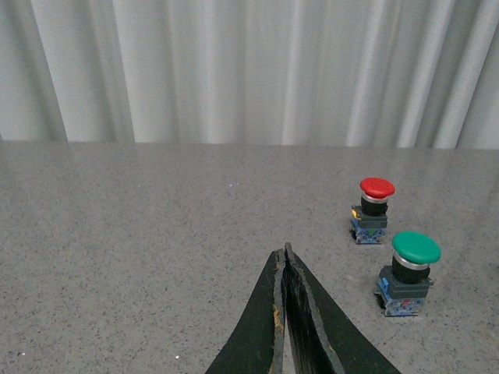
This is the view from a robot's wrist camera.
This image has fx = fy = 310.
Which of the green button at pixel (418, 248) or the red button at pixel (376, 187) survives longer if the picture is cropped upward from its bottom? Answer: the red button
Turn this picture through a full turn: is the green button at pixel (418, 248) then on the right or left of it? Answer: right
Sweeping your eyes across from the right edge, would the green button at pixel (418, 248) be seen after or before the midpoint? Answer: before
